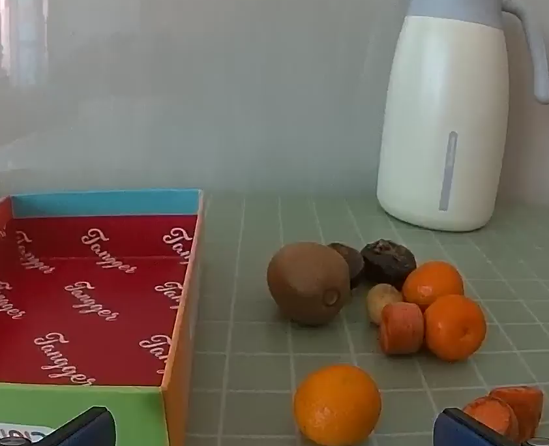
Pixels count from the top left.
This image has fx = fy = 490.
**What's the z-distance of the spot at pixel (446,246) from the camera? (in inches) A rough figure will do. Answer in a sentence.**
That's 17 inches.

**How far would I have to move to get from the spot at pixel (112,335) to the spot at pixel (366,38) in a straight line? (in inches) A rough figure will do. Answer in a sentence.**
I'd say 17 inches.

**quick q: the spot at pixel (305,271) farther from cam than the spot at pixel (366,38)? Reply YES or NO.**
NO.

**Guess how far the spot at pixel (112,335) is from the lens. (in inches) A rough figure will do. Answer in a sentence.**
It's about 11 inches away.

